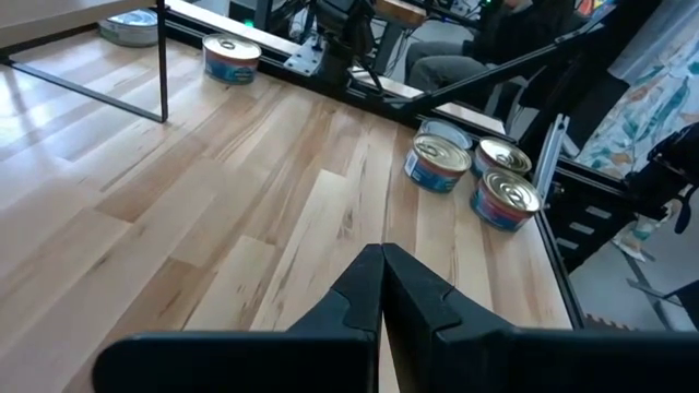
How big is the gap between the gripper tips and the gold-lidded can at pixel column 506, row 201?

About 387mm

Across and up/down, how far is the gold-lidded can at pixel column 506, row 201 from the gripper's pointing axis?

185mm to the right and 99mm down

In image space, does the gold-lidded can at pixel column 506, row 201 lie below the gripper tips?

No

